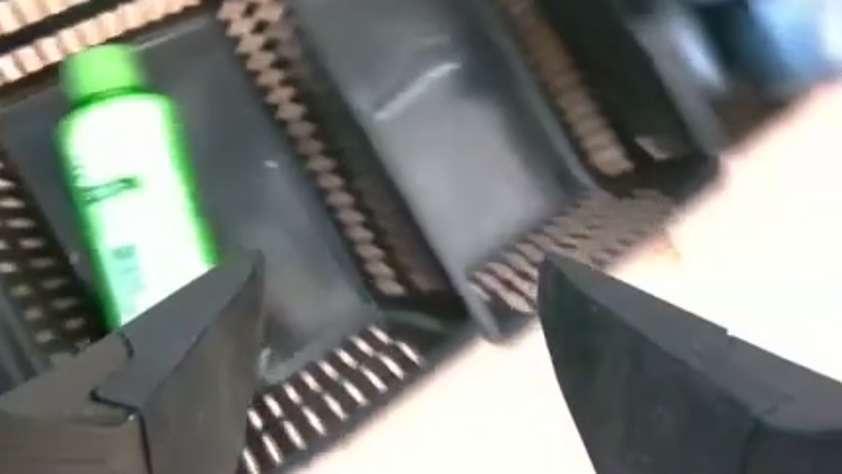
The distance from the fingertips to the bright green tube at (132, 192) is 0.112 m.
